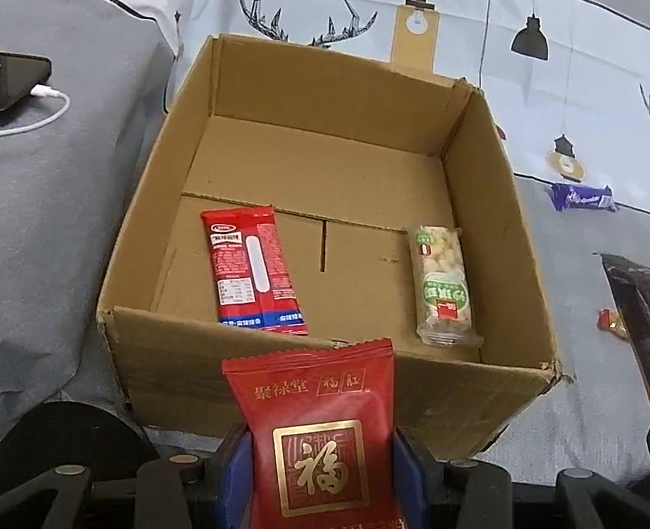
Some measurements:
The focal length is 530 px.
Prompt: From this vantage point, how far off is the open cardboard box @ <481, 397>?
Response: 311 mm

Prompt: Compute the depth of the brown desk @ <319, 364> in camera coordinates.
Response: This image doesn't seem to have a brown desk in it.

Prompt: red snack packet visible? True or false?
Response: true

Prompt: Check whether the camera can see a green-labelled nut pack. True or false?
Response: true

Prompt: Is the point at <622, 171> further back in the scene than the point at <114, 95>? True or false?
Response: true

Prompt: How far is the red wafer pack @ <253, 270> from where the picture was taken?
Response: 416 mm

